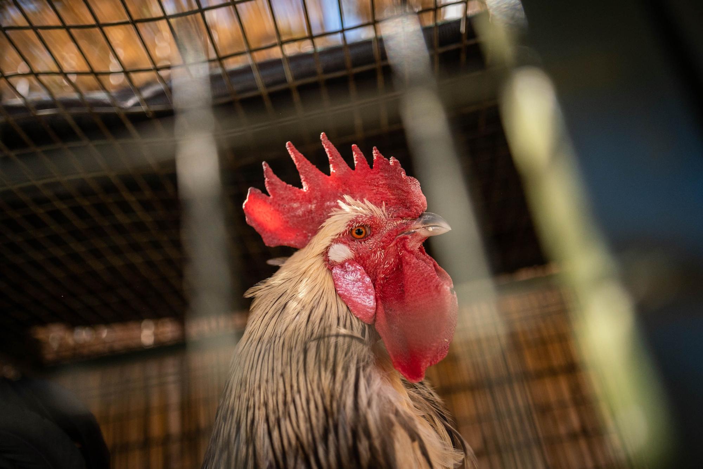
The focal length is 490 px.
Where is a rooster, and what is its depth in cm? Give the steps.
Position in the image: (341, 327)
Opposite edges: (327, 465), (360, 153)
Span in the image = sqrt((360 - 327)^2 + (465 - 153)^2) = 314 px
Actual span ≈ 16.5 cm
Depth = focal length * actual span / span in the image = 490 * 16.5 / 314 = 25.7 cm
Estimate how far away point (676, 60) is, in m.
0.158
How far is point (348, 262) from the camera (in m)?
0.270
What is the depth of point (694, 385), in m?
0.139
